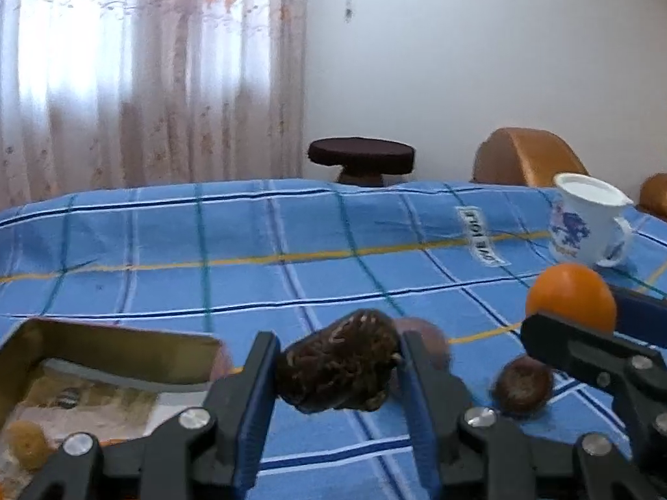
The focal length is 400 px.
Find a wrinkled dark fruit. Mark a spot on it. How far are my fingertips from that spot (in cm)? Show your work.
Where the fingertips would meet: pixel (336, 346), depth ≈ 13.1 cm
Wrinkled dark fruit: pixel (343, 365), depth ≈ 9.8 cm
Forward = object depth − fingertip depth = 9.8 − 13.1 = -3.3 cm
Right of the fingertips ≈ 0.2 cm
Down from the fingertips ≈ -0.4 cm
Total distance = √(forward² + right² + down²) = √((-3.3)² + 0.2² + (-0.4)²) = 3.3 cm
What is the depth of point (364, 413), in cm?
21.8
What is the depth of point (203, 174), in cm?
165.2
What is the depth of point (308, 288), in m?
0.354
